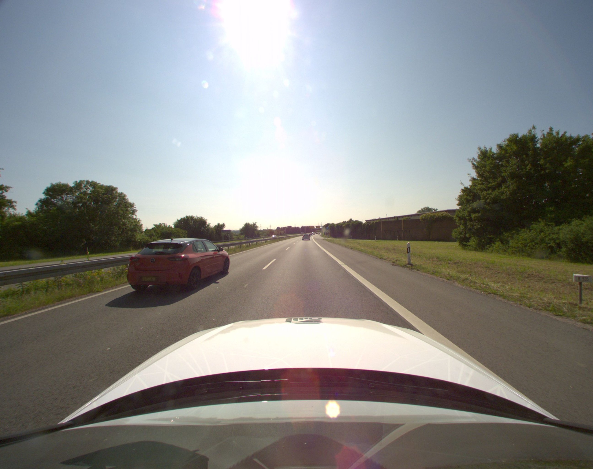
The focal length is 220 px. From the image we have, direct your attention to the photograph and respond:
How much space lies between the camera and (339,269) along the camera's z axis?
9415mm

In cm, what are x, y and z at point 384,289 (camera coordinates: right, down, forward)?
(225, 147, 592)

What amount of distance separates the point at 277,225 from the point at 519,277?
48.7m

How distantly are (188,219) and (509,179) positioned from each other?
67.3m

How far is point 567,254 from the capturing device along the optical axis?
47.9 ft

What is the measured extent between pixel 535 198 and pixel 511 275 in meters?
16.6

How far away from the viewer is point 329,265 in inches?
418

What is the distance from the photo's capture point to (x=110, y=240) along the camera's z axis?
96.2 ft

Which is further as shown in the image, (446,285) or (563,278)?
(563,278)

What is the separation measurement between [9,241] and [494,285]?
118 feet

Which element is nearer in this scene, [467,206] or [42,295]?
[42,295]

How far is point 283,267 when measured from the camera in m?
10.0

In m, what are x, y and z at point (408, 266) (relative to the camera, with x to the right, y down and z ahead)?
(4.74, 1.42, 9.73)

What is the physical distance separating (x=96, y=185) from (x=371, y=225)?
177 feet

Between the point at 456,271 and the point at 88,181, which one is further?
the point at 88,181

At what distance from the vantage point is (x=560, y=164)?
1896 centimetres

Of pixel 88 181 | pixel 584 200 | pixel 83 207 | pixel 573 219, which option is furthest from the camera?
pixel 88 181

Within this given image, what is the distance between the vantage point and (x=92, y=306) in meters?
4.70

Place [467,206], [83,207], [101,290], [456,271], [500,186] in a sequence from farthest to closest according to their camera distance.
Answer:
[83,207], [467,206], [500,186], [456,271], [101,290]

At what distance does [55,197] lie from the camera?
25.9 meters

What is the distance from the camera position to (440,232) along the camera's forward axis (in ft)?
141

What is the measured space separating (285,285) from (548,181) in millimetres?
26105

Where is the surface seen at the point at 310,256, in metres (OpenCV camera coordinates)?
(0.62, 1.53, 14.65)
